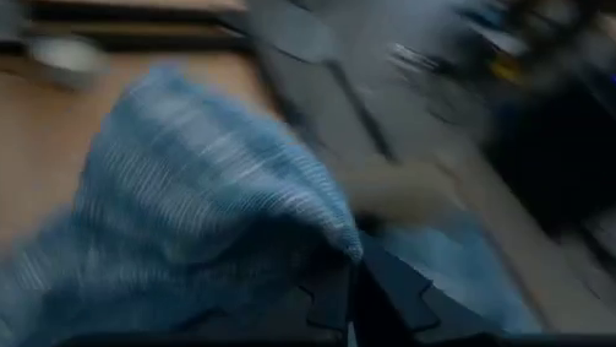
What's the spatial distance between point [557, 298] and point [495, 228]? (in centimeters) Write numbers in words.
thirty-seven centimetres
Between point [7, 36] and point [446, 324], what's the distance? (in centimeters) Write numbers in words.
fifty-six centimetres
Tell which is farther away: point [7, 36] or point [495, 228].
point [495, 228]
